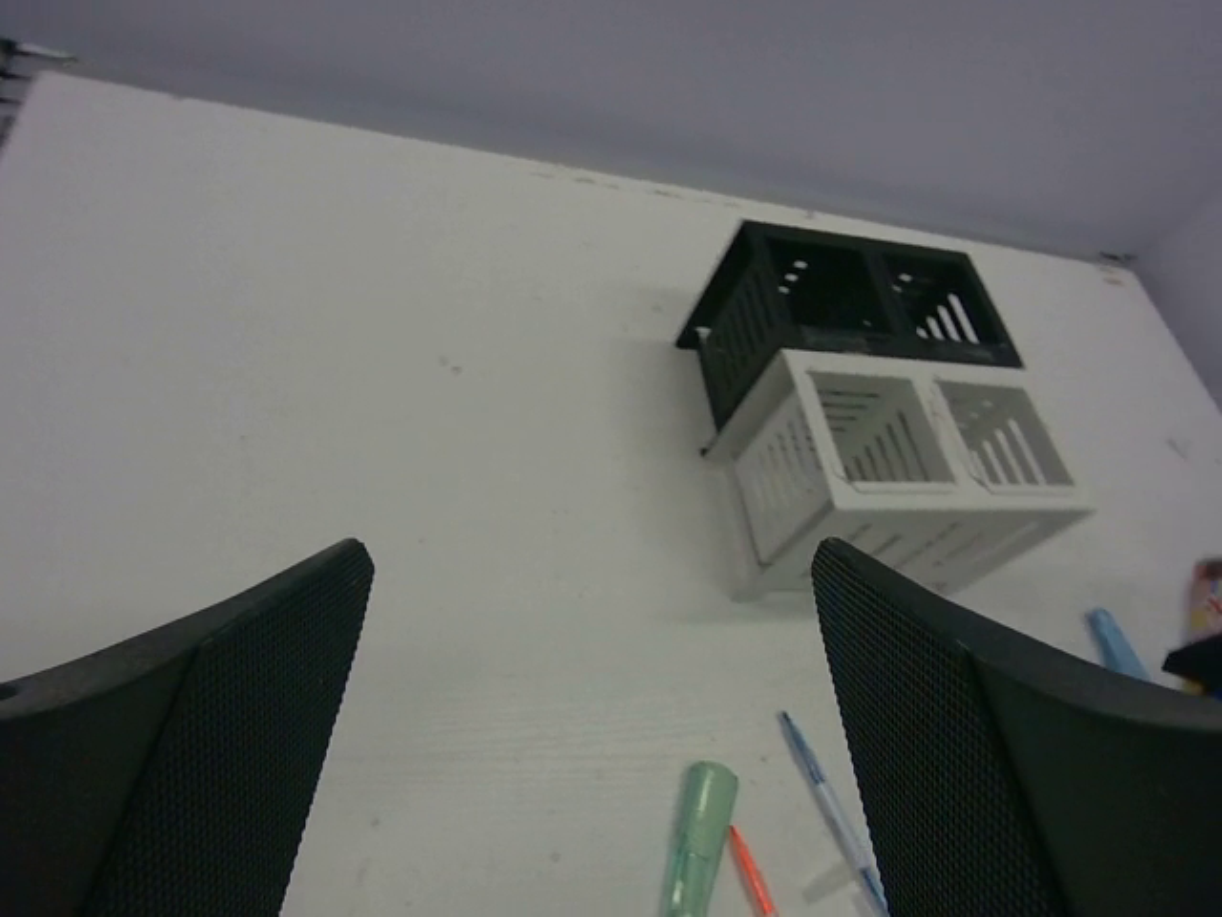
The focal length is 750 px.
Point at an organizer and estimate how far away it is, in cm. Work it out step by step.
Location: (930, 467)
Endpoints: (730, 474), (1066, 465)
Span in pixels = √((1066 - 730)² + (474 - 465)²) = 336 px
Physical span ≈ 20.9 cm
Depth = focal length · physical span / span in pixels = 750 · 20.9 / 336 = 46.7 cm
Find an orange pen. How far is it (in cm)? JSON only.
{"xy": [753, 879], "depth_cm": 39.9}
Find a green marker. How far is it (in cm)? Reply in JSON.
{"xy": [711, 788], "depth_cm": 41.1}
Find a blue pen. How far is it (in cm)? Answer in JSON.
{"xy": [825, 793], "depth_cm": 43.6}
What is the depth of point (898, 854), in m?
0.106
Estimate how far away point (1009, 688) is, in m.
0.076
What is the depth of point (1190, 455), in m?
0.723
